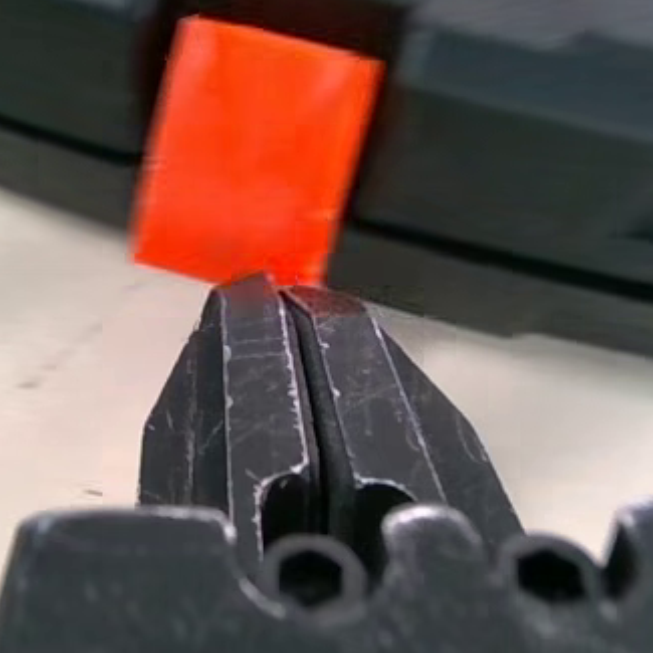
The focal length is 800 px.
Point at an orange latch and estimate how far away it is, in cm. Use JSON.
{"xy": [256, 177], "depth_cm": 10.6}
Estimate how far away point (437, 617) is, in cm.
4.6
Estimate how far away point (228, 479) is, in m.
0.061
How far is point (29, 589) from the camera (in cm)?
4.8
